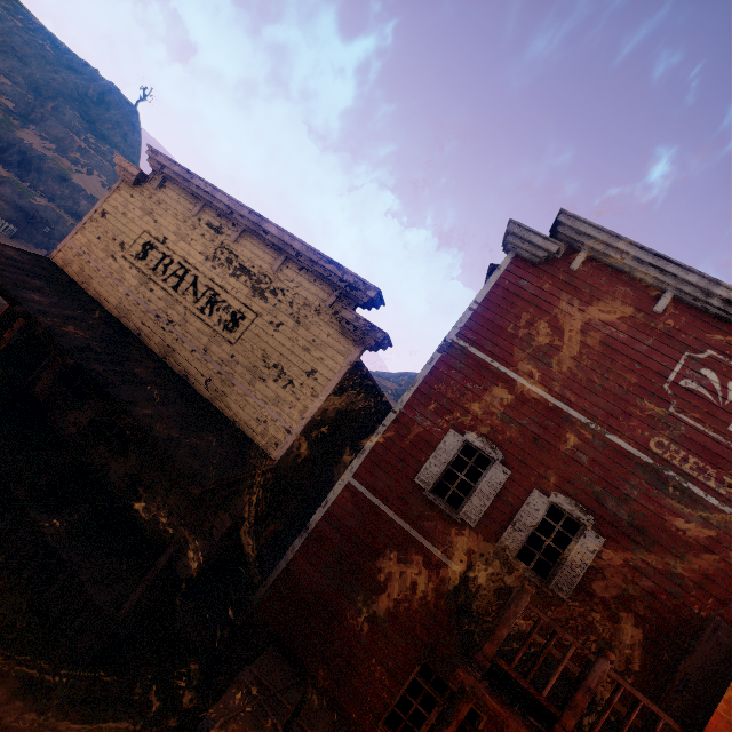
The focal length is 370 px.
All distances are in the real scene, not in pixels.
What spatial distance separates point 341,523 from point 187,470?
3.44m

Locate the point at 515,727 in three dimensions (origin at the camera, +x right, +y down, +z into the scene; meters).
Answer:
(1.62, 3.93, 3.97)

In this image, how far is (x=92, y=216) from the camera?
11570 mm

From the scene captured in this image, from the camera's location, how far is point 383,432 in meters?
8.29

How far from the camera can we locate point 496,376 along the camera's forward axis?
26.8ft

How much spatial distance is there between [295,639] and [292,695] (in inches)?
50.0

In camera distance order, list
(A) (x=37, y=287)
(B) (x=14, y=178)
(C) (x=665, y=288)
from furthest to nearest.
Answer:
(B) (x=14, y=178)
(A) (x=37, y=287)
(C) (x=665, y=288)

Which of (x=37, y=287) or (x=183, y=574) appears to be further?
(x=37, y=287)

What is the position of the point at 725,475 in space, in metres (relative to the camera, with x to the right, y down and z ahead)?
(6.83, 2.07, 6.95)

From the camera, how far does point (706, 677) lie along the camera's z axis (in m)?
5.75

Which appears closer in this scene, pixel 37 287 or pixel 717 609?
pixel 717 609

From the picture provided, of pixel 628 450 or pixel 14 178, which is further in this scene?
pixel 14 178

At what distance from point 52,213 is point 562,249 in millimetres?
42305

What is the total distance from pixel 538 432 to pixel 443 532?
287 centimetres

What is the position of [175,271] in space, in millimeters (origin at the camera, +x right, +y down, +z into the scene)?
(-5415, -2683, 10406)

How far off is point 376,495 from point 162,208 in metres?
10.4

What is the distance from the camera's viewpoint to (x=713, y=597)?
6.51m

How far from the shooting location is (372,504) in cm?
794

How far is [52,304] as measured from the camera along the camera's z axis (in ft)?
28.9

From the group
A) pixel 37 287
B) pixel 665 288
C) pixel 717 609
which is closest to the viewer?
pixel 717 609

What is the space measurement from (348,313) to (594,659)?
7.14m

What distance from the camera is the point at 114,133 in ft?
165

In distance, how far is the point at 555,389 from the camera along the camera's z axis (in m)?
7.88
